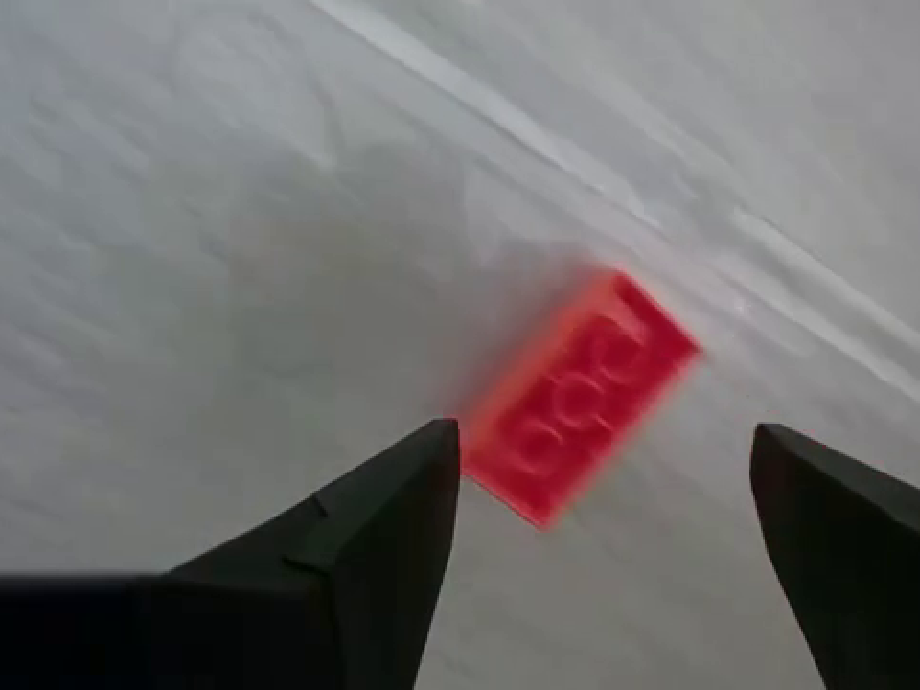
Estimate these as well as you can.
Along where the gripper points, the separation between its tips and the red block is 4 cm.
To line up with the red block, the gripper must shift left.
